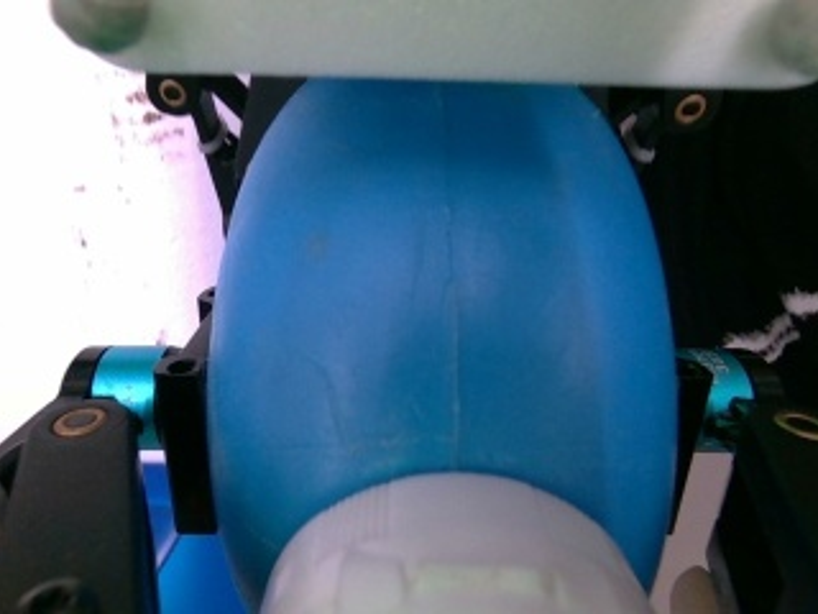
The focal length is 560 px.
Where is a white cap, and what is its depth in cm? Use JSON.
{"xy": [456, 558], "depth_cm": 5.0}
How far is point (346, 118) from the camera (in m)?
0.07
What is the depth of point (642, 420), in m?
0.07
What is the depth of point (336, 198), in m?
0.07
